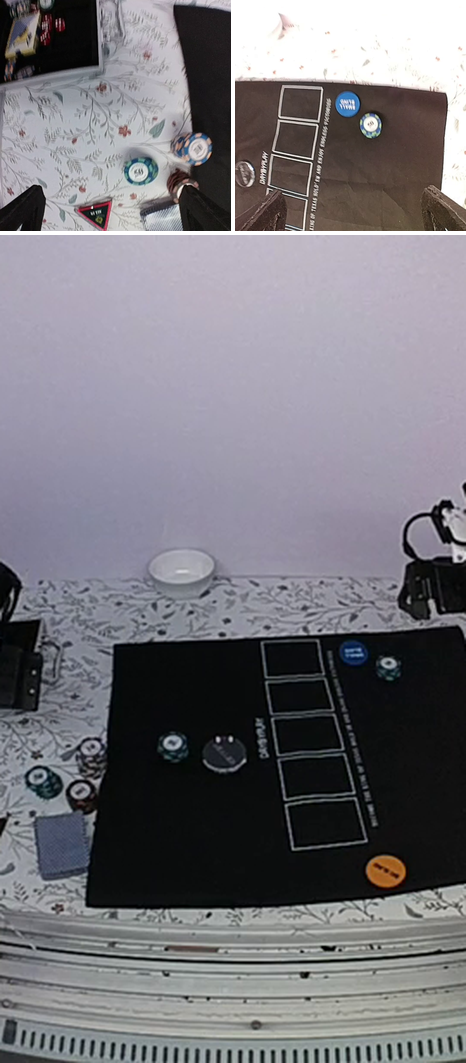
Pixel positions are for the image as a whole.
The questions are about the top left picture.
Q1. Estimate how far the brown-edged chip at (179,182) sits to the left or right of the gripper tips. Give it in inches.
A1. 3.7 to the right

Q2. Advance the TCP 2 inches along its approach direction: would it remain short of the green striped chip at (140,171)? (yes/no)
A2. yes

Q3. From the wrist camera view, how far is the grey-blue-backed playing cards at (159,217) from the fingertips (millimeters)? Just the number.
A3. 171

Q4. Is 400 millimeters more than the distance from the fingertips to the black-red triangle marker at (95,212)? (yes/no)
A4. yes

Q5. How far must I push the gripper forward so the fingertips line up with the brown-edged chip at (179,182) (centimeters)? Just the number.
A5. 7.6

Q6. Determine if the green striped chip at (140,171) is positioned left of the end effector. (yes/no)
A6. no

